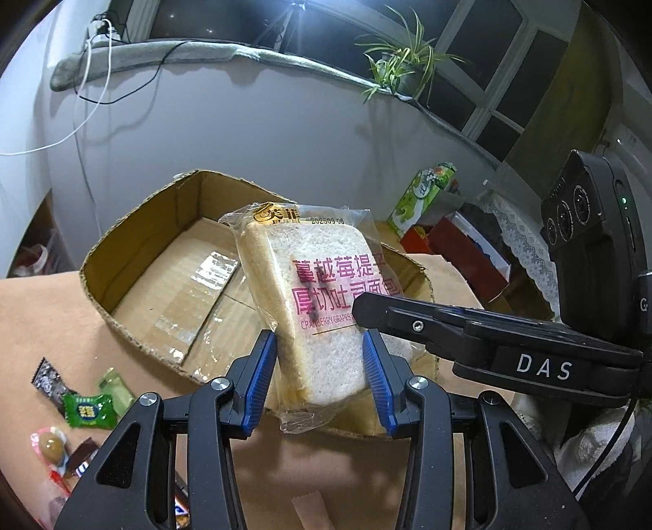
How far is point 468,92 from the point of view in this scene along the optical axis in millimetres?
1230

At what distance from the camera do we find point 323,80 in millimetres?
443

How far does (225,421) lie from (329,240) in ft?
0.371

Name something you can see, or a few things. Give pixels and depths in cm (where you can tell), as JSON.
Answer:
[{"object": "loose candies", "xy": [87, 410]}, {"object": "potted plant", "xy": [401, 65], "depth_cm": 41.3}, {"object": "tan cloth", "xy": [36, 322]}, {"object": "cardboard box", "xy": [139, 248], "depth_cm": 17.5}]

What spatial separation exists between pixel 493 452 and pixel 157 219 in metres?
0.261

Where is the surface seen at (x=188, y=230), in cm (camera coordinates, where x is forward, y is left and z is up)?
(23.9, 14.2, 4.3)

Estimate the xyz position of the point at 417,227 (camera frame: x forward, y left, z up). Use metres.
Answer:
(0.804, -0.325, 0.147)

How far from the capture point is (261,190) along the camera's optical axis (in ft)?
0.744

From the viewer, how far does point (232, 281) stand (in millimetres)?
220

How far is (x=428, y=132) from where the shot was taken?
2.110 feet

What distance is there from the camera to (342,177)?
69.1 cm

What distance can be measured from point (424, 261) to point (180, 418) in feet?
1.219

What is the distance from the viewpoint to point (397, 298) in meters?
0.119

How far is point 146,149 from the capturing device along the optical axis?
16.05 inches

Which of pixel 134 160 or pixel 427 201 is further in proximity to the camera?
pixel 427 201

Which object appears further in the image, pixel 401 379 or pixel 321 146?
pixel 321 146

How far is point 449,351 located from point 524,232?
46.31 inches

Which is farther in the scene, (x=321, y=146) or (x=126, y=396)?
(x=321, y=146)
